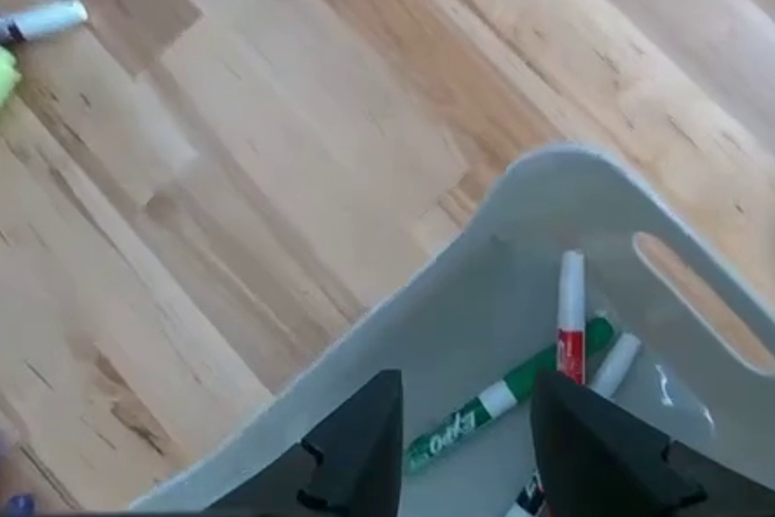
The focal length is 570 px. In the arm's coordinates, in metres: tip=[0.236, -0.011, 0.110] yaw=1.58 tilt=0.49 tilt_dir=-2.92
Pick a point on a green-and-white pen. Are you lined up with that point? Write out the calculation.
Green-and-white pen: at (507, 402)
Spot straight below the gripper: (479, 376)
Gap right in the picture ≈ 0.011 m
Gap up in the picture ≈ -0.010 m
Picture right, in the arm's axes = (cos(yaw), sin(yaw)) = (cos(1.58), sin(1.58)) = (-0.009, 1.000)
Picture up, in the arm's axes = (-sin(yaw), cos(yaw)) = (-1.000, -0.009)
Move = gap right × picture right + gap up × picture up = 0.011 × (-0.009, 1.000) + (-0.010) × (-1.000, -0.009) = (0.010, 0.011) m
New position = tip + move = (0.236, -0.011) + (0.010, 0.011) = (0.246, 0.000) m
Distance to move = √(0.010² + 0.011²) = 0.015 m
Lined up (within 0.02 m)? 0.015 < 0.02, so yes
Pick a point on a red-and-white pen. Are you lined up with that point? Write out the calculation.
Red-and-white pen: at (571, 320)
Spot straight below the gripper: (479, 376)
Gap right in the picture ≈ 0.034 m
Gap up in the picture ≈ 0.021 m
Picture right, in the arm's axes = (cos(yaw), sin(yaw)) = (cos(1.58), sin(1.58)) = (-0.009, 1.000)
Picture up, in the arm's axes = (-sin(yaw), cos(yaw)) = (-1.000, -0.009)
Move = gap right × picture right + gap up × picture up = 0.034 × (-0.009, 1.000) + 0.021 × (-1.000, -0.009) = (-0.021, 0.034) m
New position = tip + move = (0.236, -0.011) + (-0.021, 0.034) = (0.215, 0.023) m
Distance to move = √((-0.021)² + 0.034²) = 0.040 m
Lined up (within 0.02 m)? 0.040 ≥ 0.02, so no
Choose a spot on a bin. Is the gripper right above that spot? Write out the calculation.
Bin: at (690, 414)
Spot straight below the gripper: (479, 376)
Gap right in the picture ≈ 0.082 m
Gap up in the picture ≈ -0.015 m
Picture right, in the arm's axes = (cos(yaw), sin(yaw)) = (cos(1.58), sin(1.58)) = (-0.009, 1.000)
Picture up, in the arm's axes = (-sin(yaw), cos(yaw)) = (-1.000, -0.009)
Move = gap right × picture right + gap up × picture up = 0.082 × (-0.009, 1.000) + (-0.015) × (-1.000, -0.009) = (0.014, 0.082) m
New position = tip + move = (0.236, -0.011) + (0.014, 0.082) = (0.250, 0.071) m
Distance to move = √(0.014² + 0.082²) = 0.083 m
Lined up (within 0.02 m)? 0.083 ≥ 0.02, so no
